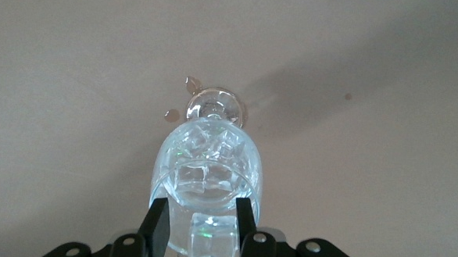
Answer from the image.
Operator: Estimate the sideways and vertical offset of the ice near (213, 239) from the gripper's line of sight.
Robot: I'd say 0.7 cm to the right and 1.4 cm down.
